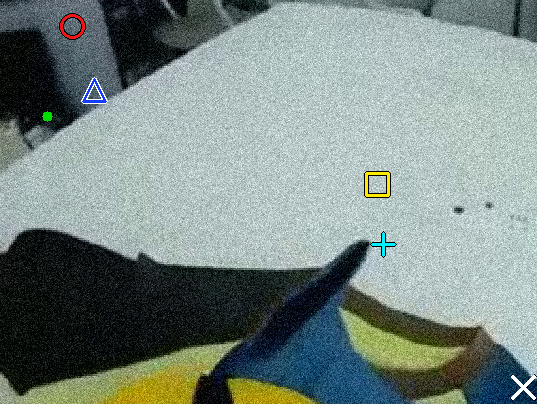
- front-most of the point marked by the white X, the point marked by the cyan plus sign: point marked by the white X
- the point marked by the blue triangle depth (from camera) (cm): 206.2
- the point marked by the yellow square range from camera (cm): 38.5
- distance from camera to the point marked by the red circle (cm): 183.1
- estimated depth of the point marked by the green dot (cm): 214.4
